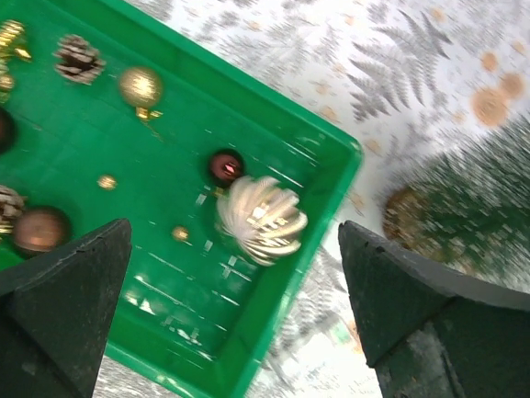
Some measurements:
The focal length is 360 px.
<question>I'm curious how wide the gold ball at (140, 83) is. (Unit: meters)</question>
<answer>In reality, the gold ball at (140, 83) is 0.038 m wide.</answer>
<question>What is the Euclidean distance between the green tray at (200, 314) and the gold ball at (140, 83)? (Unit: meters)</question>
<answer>A string stretched from the green tray at (200, 314) to the gold ball at (140, 83) would measure 0.216 m.</answer>
